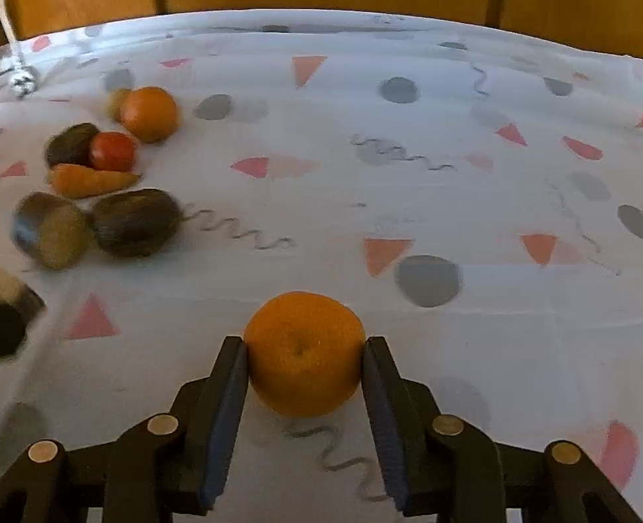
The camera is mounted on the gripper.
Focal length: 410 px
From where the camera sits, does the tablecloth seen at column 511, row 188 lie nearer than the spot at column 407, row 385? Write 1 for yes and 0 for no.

0

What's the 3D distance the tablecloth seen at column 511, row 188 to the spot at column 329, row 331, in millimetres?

Roughly 167 millimetres

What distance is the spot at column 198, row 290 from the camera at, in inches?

Roughly 6.8 inches

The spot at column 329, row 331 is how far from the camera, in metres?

Roughly 0.121 metres

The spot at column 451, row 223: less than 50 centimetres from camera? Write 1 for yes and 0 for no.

1

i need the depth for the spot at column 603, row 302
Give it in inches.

Roughly 6.6 inches

